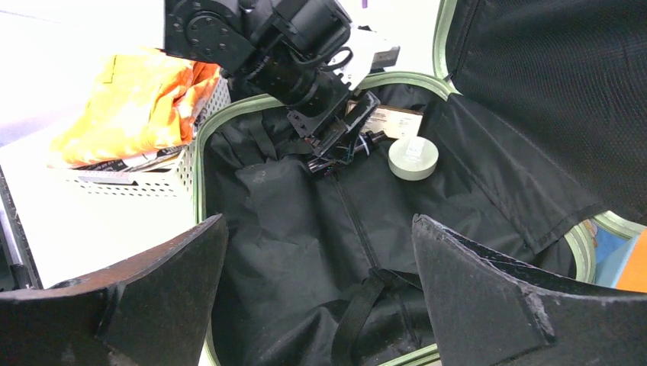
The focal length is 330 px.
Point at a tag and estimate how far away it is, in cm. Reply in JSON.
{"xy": [396, 121], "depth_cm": 55.3}
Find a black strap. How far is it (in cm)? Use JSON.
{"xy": [383, 278], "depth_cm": 41.3}
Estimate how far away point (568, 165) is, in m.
0.38
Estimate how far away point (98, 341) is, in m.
0.06
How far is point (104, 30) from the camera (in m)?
0.26
